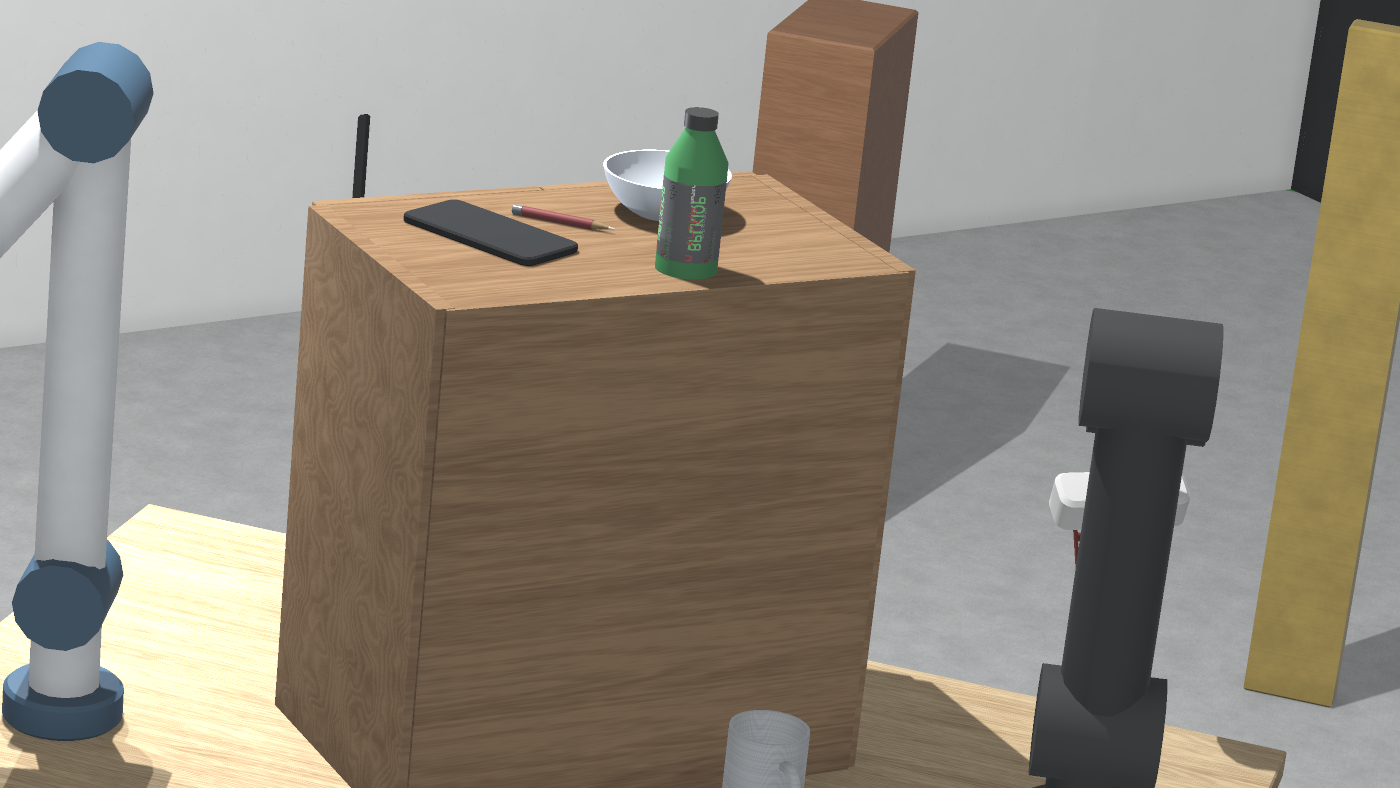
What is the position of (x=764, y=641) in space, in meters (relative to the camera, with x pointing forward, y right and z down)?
(3.773, 0.060, 0.231)

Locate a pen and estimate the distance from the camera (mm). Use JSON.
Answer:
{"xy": [558, 217], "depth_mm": 3728}

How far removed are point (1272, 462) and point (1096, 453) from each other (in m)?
3.19

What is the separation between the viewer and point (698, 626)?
3730 mm

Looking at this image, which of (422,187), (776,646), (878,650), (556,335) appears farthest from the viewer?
(422,187)

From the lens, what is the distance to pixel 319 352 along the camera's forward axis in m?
3.71

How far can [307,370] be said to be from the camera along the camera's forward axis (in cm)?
374.3

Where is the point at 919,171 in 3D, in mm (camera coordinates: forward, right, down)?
(7632, 414, -419)

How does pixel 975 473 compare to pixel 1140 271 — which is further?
pixel 1140 271

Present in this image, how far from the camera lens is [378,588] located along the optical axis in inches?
143.32

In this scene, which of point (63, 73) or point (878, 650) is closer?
point (63, 73)

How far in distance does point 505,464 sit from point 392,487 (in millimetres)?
107

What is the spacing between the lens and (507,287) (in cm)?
355.3

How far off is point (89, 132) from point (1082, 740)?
1.04 metres

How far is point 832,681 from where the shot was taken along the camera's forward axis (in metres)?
3.83

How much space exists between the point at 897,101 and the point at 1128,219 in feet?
6.37

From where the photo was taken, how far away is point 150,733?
3.80 metres

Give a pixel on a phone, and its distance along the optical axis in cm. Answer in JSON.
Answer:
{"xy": [491, 232], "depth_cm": 366.3}

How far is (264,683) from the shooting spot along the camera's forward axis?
12.884ft
